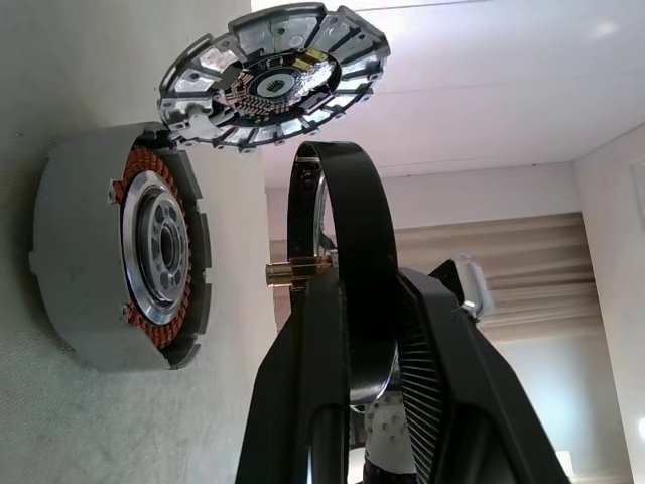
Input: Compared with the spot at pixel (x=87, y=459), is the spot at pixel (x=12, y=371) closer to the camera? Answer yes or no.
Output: yes
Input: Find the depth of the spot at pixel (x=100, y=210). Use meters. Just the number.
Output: 0.109
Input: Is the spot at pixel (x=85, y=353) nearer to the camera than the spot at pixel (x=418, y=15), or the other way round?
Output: spot at pixel (x=85, y=353)
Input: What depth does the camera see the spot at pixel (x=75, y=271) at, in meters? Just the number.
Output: 0.107
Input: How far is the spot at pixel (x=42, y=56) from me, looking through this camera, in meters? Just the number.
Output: 0.126
